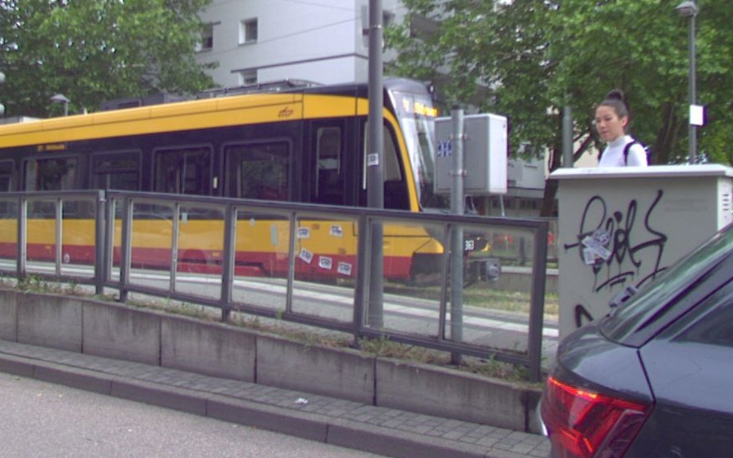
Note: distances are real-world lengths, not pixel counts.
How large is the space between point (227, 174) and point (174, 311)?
24.0 ft

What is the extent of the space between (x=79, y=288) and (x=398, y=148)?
8.32m

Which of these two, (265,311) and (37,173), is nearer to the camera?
(265,311)

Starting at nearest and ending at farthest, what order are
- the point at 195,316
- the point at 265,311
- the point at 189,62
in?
the point at 265,311 → the point at 195,316 → the point at 189,62

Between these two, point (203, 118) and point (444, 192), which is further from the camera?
point (203, 118)

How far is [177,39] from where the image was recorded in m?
36.7

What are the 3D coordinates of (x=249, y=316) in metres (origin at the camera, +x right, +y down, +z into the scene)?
(-0.89, 0.66, 6.18)

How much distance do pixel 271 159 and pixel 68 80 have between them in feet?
75.1

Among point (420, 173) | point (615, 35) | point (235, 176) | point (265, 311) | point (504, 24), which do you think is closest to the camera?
point (265, 311)

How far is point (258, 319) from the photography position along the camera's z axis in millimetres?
6144

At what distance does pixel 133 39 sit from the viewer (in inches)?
1440

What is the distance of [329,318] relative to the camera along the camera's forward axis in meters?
5.77

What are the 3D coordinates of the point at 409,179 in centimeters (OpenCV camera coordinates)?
(73, -85, 1470)

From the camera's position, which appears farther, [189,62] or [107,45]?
[189,62]

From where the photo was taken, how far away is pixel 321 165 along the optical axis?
12.7 metres

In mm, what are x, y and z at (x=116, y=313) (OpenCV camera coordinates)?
(-2117, 706, 6696)

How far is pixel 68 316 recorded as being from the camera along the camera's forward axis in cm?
701

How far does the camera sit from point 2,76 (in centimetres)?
3876

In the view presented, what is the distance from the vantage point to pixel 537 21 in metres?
33.3

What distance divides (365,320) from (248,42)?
39022 mm

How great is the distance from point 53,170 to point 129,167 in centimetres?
288

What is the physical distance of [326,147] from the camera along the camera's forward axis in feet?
41.9

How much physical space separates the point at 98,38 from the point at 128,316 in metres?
33.5
